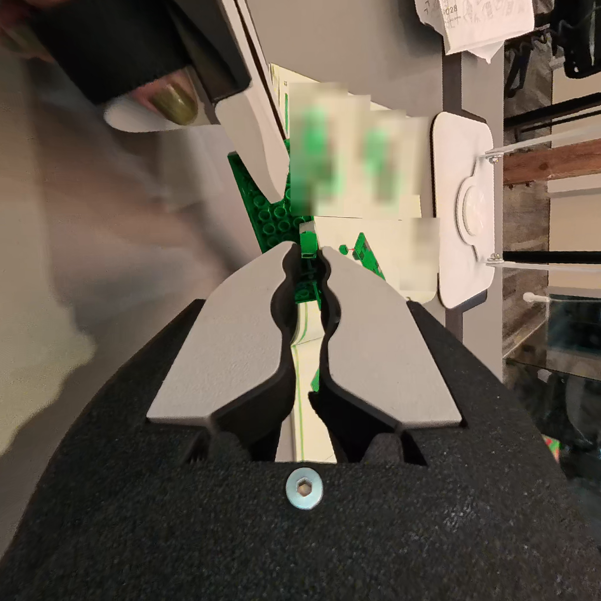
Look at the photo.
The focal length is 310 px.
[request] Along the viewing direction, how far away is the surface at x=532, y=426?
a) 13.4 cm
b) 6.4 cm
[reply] b
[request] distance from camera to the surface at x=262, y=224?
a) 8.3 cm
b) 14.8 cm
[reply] b
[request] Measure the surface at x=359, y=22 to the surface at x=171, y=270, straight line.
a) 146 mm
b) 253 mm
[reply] b
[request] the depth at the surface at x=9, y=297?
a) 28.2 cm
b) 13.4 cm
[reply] b
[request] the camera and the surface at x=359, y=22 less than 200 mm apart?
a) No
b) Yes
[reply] a
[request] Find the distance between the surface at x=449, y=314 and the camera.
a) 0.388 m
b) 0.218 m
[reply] a
